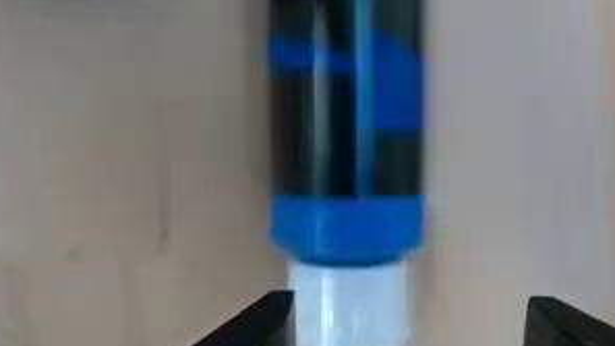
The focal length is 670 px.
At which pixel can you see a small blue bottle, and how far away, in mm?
(344, 59), 128 mm

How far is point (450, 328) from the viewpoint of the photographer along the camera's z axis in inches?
6.89

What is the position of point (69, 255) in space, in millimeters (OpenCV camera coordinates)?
(-54, 19, 157)

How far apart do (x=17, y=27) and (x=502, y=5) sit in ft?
0.373

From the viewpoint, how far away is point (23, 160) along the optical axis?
0.153 metres

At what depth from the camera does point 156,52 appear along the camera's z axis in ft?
0.511

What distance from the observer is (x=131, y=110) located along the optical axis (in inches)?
6.14

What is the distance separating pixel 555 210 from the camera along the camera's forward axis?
17.7cm

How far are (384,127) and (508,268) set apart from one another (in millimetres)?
70

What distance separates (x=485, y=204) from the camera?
0.569ft

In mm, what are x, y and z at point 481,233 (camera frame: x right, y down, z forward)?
(46, 16, 174)

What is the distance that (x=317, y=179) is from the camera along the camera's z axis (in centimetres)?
13.1

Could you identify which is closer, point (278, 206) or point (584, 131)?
point (278, 206)

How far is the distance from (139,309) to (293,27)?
0.251 ft

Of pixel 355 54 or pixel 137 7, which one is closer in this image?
pixel 355 54

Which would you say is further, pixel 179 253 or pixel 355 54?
pixel 179 253

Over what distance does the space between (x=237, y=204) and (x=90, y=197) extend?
33 mm

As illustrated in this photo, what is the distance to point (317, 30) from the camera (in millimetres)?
128
